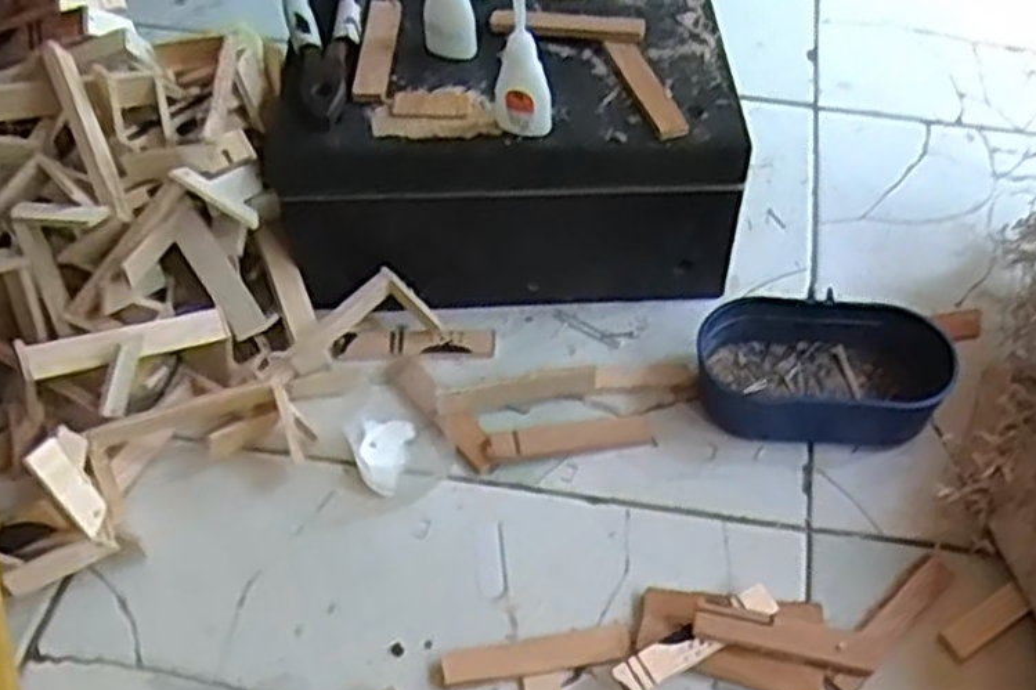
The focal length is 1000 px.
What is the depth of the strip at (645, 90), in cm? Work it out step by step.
Endpoints: (617, 42), (678, 138)
Physical span ≈ 7.0 cm
Span in pixels = √((678 - 617)² + (138 - 42)²) = 114 px
Depth = focal length · physical span / span in pixels = 1000 · 7.0 / 114 = 61.4 cm
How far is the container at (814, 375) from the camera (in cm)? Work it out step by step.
Endpoints: (697, 360), (958, 377)
Physical span ≈ 16.4 cm
Span in pixels = √((958 - 697)² + (377 - 360)²) = 262 px
Depth = focal length · physical span / span in pixels = 1000 · 16.4 / 262 = 62.6 cm
